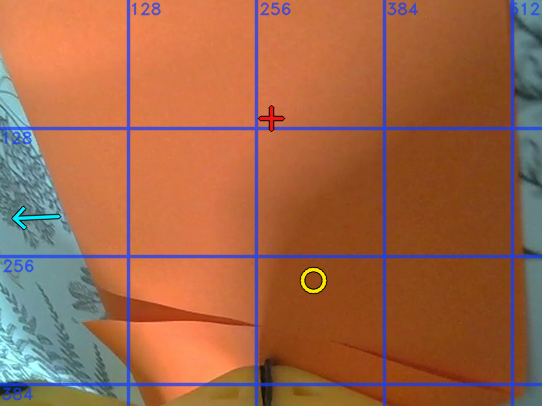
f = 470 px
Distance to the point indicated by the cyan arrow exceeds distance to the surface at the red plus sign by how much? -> About 70 mm
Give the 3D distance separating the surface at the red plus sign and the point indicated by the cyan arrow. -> About 106 mm
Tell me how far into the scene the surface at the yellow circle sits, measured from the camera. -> About 75 mm
